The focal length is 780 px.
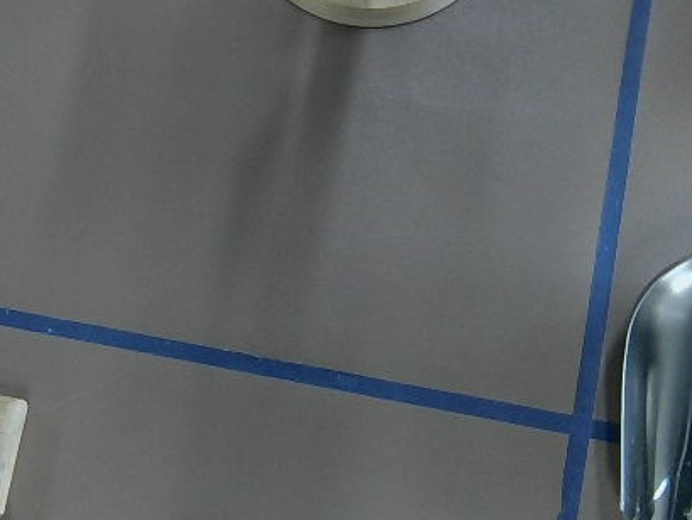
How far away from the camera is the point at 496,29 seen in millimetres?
458

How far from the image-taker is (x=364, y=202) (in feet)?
1.434

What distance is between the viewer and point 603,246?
1.414ft

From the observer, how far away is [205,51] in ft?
1.498

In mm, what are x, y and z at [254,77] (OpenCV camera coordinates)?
(-53, -105, 453)

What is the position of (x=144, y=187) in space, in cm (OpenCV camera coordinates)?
(-11.4, -4.2, 43.9)

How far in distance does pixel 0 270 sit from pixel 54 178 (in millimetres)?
61

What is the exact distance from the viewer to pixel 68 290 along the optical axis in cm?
42.7

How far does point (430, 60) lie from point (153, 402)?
246mm

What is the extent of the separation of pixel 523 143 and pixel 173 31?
0.692 feet

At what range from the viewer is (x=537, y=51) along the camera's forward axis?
0.455 metres

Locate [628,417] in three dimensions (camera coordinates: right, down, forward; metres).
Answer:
(0.138, 0.078, 0.394)

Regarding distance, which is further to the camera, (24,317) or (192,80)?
(192,80)

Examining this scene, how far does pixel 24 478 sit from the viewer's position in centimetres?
40.5

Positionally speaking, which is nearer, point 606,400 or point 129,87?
point 606,400

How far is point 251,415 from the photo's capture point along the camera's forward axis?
412 millimetres

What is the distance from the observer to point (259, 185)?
43.9 centimetres

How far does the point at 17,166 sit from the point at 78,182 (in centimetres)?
3.8

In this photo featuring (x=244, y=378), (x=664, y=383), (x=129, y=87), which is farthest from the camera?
(x=129, y=87)

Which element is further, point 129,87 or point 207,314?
point 129,87

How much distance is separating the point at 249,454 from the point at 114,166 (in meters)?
0.180

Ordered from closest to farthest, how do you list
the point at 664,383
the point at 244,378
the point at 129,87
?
1. the point at 664,383
2. the point at 244,378
3. the point at 129,87

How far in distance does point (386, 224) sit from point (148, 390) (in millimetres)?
159
